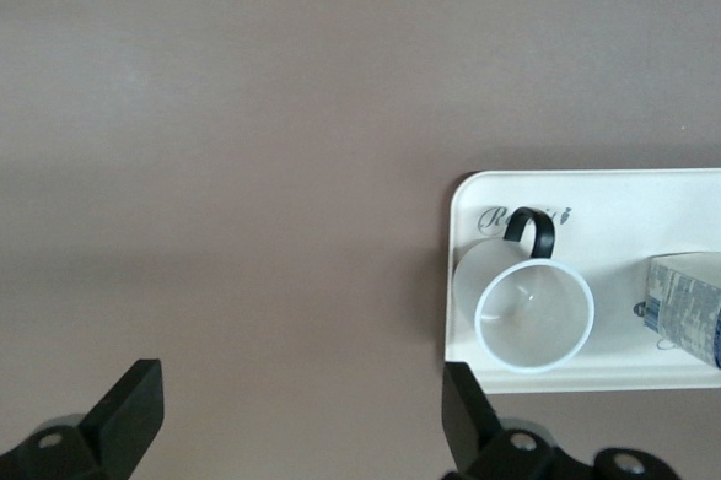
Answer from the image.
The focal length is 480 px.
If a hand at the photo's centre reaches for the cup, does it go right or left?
right
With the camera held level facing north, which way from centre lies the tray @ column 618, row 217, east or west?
east
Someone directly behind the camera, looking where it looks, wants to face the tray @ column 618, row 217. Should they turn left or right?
right
